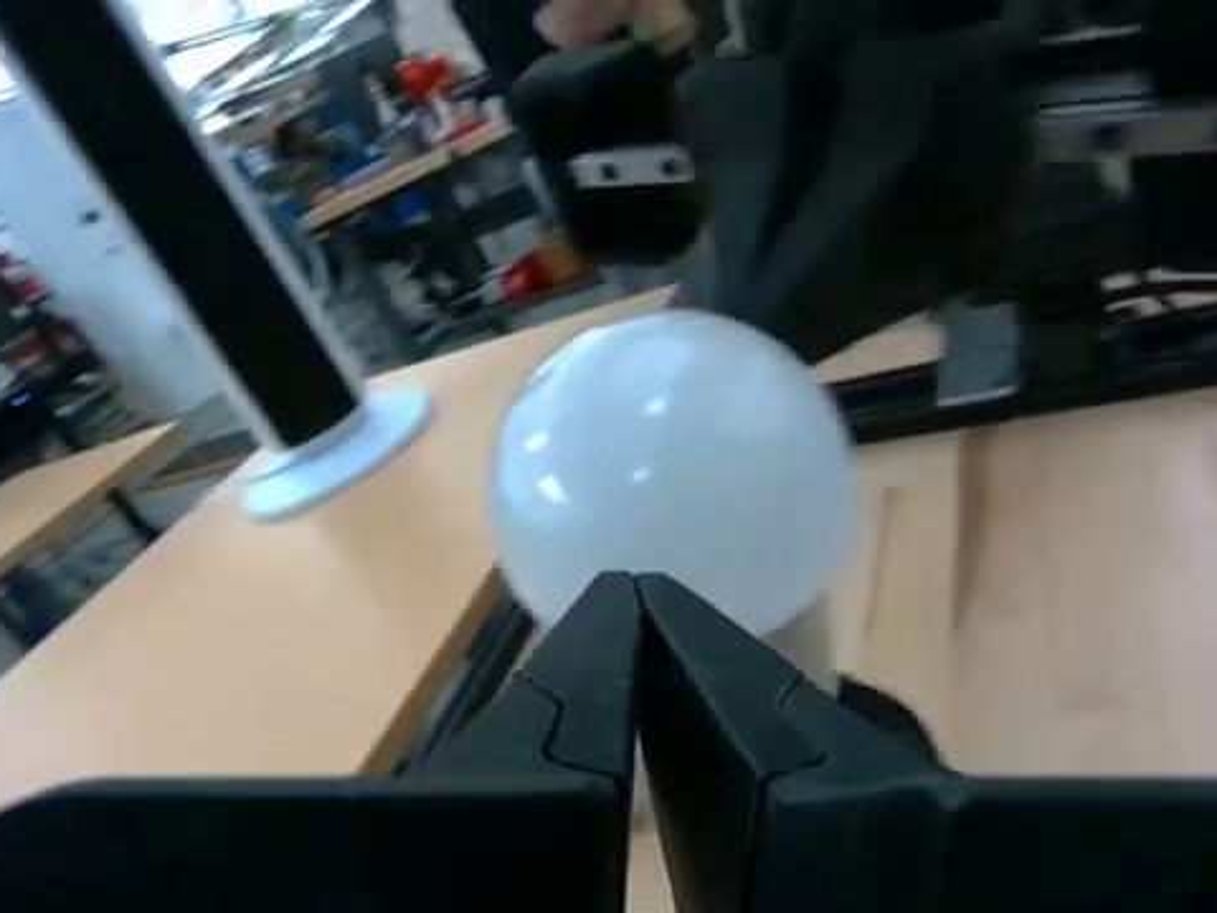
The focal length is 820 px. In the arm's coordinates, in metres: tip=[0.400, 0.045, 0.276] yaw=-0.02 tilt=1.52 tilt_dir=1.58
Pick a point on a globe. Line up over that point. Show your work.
Globe: pixel (673, 495)
Spot straight below the gripper: below the picture
Offset right in the picture ≈ 0.010 m
Offset up in the picture ≈ 0.012 m
Picture right, in the arm's axes = (cos(yaw), sin(yaw)) = (cos(-0.02), sin(-0.02)) = (1.000, -0.020)
Picture up, in the arm's axes = (-sin(yaw), cos(yaw)) = (0.020, 1.000)
Move = offset right × picture right + offset up × picture up = 0.010 × (1.000, -0.020) + 0.012 × (0.020, 1.000) = (0.010, 0.012) m
Target = tip + move = (0.400, 0.045) + (0.010, 0.012) = (0.410, 0.057) m
Length of the move = √(0.010² + 0.012²) = 0.016 m
Lined up before moving (within 0.02 m)? 0.016 < 0.02, so yes
